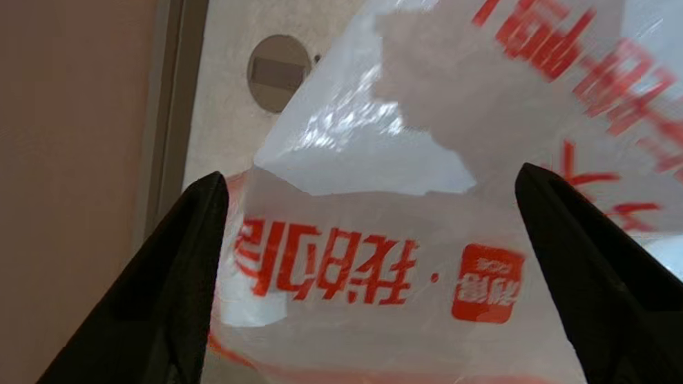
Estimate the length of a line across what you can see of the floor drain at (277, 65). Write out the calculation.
Physical span ≈ 5.9 cm
Edge pixels: (254, 99), (297, 39)
Span in pixels = sqrt((297 - 254)^2 + (99 - 39)^2) = 74 px
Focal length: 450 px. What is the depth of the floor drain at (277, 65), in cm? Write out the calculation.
Depth = focal length * physical span / span in pixels = 450 * 5.9 / 74 = 35.9 cm
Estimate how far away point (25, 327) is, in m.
0.34
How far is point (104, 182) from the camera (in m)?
0.36
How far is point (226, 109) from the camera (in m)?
0.38
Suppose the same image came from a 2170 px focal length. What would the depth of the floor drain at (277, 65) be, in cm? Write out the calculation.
Depth = focal length * physical span / span in pixels = 2170 * 5.9 / 74 = 173.0 cm
